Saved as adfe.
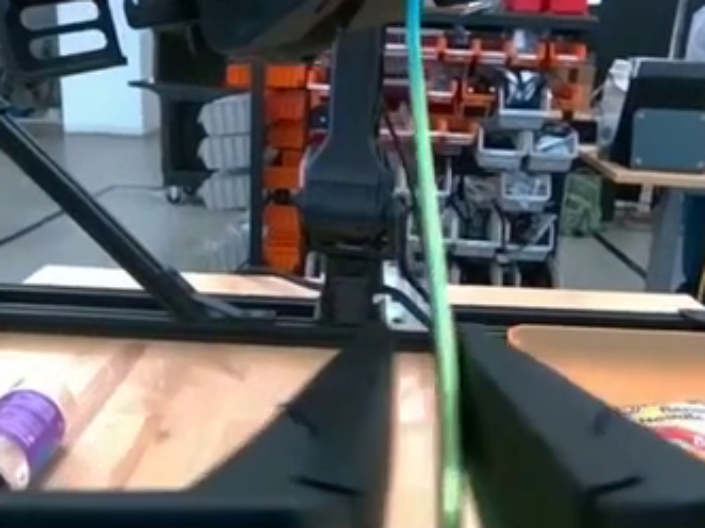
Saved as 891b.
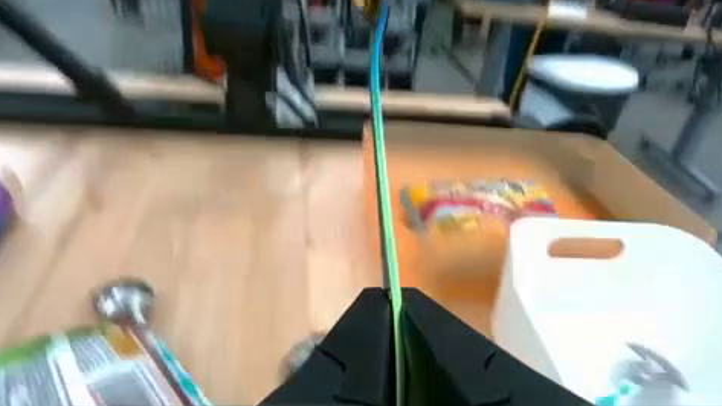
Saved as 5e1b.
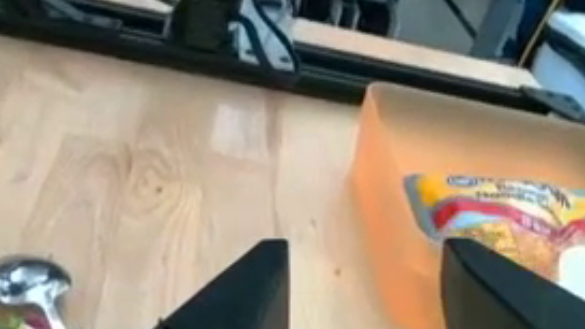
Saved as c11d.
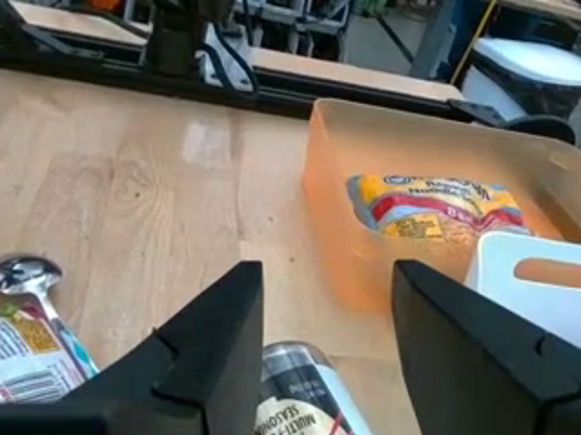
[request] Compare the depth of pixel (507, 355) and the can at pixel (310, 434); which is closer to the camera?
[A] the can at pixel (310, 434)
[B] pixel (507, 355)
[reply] B
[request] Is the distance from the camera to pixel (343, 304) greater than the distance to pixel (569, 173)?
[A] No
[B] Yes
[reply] A
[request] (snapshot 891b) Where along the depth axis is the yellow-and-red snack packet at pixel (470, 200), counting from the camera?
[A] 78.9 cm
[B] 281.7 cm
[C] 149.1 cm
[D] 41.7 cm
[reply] D
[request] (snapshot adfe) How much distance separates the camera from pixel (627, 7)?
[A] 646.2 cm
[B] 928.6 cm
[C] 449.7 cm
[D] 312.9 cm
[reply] C
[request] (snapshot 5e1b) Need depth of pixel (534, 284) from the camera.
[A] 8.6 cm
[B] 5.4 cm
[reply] A
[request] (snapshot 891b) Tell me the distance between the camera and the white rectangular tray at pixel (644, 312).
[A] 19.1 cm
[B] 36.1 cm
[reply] B
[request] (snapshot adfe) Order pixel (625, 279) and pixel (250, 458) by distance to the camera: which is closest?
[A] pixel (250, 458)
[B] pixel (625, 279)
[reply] A
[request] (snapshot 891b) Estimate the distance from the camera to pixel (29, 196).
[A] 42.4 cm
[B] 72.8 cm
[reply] A
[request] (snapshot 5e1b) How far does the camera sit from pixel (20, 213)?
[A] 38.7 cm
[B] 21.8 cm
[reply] A
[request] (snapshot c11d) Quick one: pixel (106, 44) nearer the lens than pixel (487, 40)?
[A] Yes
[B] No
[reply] A
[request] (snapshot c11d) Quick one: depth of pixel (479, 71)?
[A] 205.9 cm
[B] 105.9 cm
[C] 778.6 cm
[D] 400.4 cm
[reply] A
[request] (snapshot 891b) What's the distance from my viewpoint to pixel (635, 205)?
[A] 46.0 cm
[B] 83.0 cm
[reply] A
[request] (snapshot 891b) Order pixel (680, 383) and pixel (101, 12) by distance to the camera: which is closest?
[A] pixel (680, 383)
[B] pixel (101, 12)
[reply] A
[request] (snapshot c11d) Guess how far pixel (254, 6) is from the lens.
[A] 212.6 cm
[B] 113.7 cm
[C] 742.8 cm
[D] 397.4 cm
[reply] A
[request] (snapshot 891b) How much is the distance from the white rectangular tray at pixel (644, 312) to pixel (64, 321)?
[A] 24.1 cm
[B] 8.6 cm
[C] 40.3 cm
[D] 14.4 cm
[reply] C
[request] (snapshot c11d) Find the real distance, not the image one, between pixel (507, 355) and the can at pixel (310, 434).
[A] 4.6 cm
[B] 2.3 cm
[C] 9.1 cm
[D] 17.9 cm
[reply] D
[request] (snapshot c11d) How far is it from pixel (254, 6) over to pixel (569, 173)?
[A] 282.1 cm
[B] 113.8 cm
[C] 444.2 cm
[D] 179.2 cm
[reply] D
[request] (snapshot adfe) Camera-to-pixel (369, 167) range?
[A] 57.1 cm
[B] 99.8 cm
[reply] A
